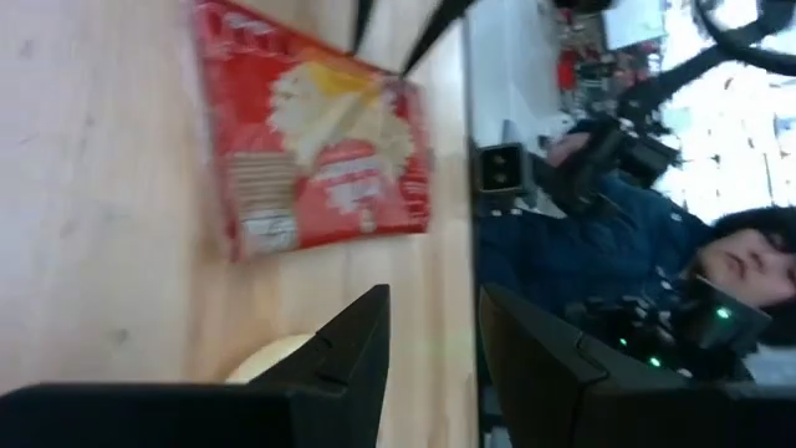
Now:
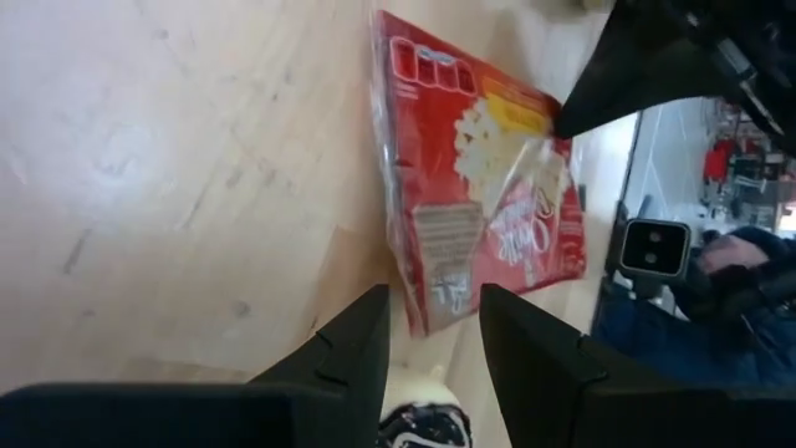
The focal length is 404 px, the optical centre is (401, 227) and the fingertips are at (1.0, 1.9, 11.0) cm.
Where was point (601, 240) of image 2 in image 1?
[458, 174]
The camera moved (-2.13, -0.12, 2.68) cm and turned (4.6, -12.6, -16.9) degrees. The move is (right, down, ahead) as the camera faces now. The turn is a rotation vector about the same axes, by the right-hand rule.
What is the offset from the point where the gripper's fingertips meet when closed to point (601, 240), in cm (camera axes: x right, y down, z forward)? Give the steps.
Same point in image 1: (458, 174)
Lens distortion: small
Without the rotation = (458, 174) rotated by (-4.6, 12.6, 16.9) degrees = (560, 238)
Shift in x = 560 − 601 = -41 px
Pixels from centre = 560 − 401 = 159 px
Depth = (focal length × move right − pixels from centre × move ahead) / shift = (404 × (-2.13) − 159 × 2.68) / (-41) = (-860.52 − 426.12) / (-41) = -1286.64 / (-41) = 31.4 cm
Right of the camera = (x − centre x) × depth / focal length = (601 − 401) × 31.4 / 404 = 15.5 cm
Down from the camera = (y − centre y) × depth / focal length = (240 − 227) × 31.4 / 404 = 1.0 cm
From the fingertips = (right, down, depth) − fingertips = (15.5, 1.0, 31.4) − (1.0, 1.9, 11.0) = (14.5, -0.9, 20.4) cm
Would closing now pinch that exact spot? no
